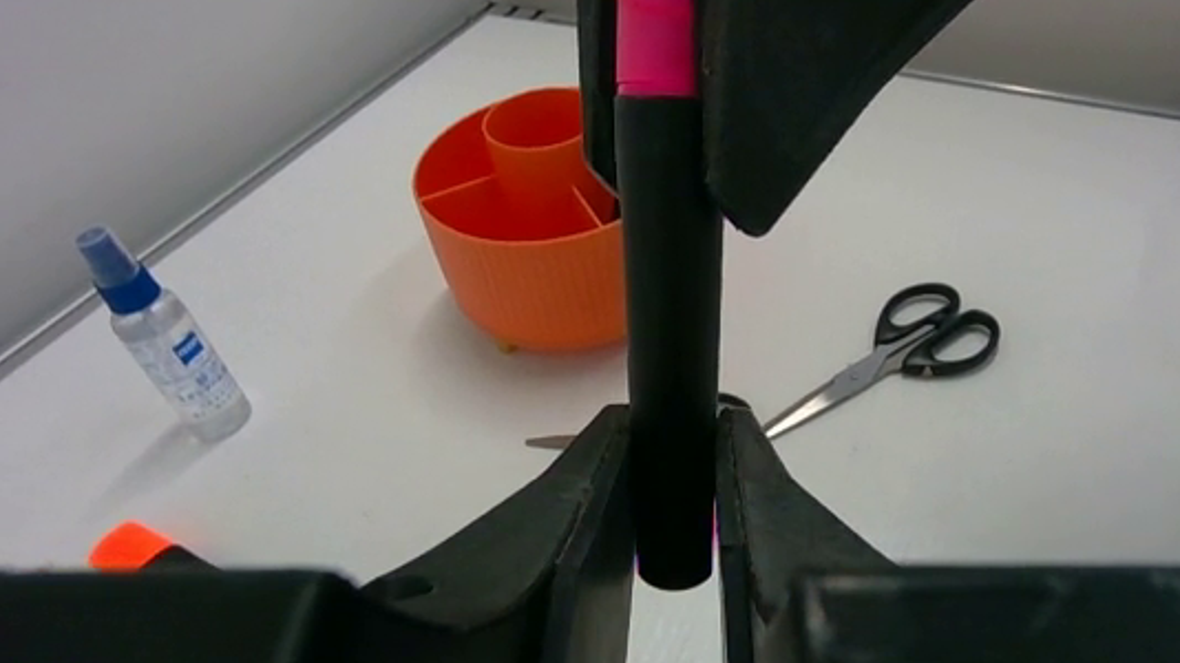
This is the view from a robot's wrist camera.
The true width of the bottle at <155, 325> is 3.2 cm.
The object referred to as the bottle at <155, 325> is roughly 12.7 cm long.
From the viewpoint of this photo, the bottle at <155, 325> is 40.5 cm away.
